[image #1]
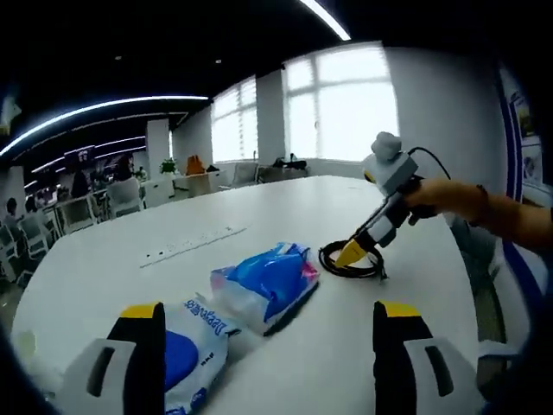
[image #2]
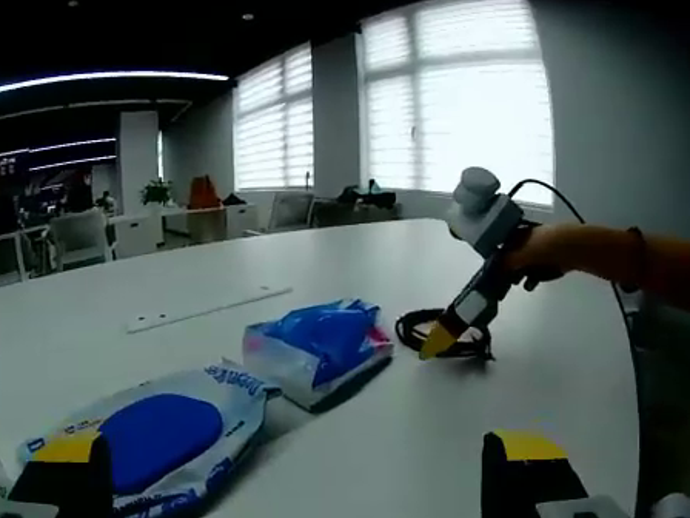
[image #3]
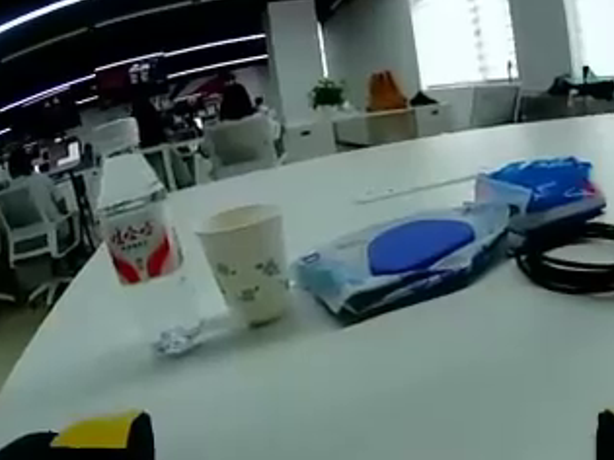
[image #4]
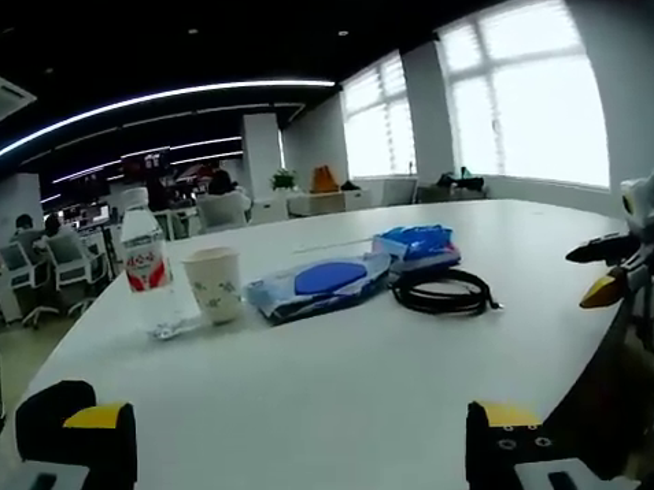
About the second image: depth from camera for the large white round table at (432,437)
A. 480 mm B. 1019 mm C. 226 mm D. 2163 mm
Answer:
C
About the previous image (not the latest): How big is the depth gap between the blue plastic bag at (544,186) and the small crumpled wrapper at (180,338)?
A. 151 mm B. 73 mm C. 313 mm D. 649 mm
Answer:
B
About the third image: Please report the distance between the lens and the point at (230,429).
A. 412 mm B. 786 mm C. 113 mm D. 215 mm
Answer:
D
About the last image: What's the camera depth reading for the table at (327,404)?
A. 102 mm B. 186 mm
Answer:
B
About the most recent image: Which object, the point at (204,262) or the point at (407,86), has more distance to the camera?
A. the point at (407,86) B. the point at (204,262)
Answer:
A
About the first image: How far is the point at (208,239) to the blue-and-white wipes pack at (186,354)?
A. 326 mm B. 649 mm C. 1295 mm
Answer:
A
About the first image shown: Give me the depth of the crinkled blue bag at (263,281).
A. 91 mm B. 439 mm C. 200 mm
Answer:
C
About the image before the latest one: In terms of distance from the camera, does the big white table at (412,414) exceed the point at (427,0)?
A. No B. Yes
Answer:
A
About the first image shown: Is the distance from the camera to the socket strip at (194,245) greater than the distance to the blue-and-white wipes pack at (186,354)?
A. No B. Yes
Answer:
B
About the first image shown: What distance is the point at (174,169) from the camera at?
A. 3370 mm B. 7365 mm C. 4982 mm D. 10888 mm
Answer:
A
